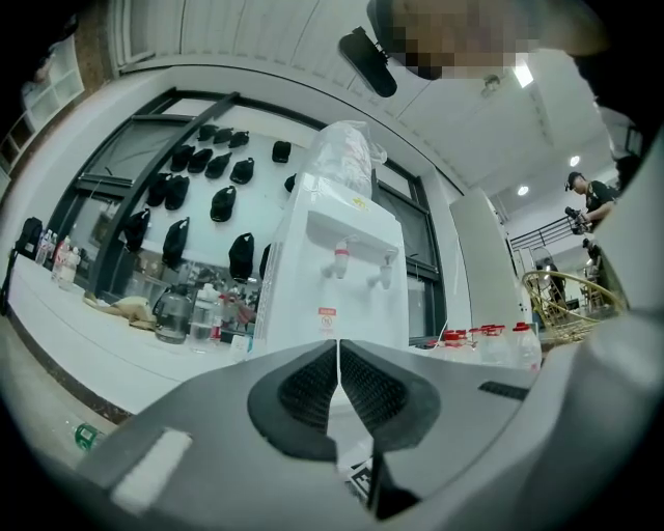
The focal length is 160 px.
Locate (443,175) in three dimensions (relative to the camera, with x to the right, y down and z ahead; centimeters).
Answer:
(168.3, -137.0, 194.3)

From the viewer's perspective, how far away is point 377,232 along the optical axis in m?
0.338

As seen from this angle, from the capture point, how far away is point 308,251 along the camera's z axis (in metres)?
0.276

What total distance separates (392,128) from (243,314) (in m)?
2.402

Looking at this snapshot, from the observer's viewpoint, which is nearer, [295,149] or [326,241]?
[326,241]

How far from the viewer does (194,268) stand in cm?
68.3

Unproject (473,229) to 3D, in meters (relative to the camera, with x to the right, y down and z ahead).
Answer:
(1.367, -0.340, 1.224)

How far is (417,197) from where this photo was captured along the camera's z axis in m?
1.944

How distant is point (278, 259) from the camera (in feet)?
0.746

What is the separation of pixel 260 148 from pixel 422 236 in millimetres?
1795

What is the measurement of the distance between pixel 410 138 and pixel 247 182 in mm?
2063

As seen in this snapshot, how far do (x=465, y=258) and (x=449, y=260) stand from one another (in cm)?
16.6

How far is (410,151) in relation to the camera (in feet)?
5.487

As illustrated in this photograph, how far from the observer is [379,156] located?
603 mm

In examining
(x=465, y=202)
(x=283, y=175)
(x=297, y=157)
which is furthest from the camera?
(x=465, y=202)

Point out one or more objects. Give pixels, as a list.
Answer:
- water dispenser (342, 281)

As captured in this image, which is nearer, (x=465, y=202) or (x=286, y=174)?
(x=286, y=174)

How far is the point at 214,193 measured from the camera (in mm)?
812
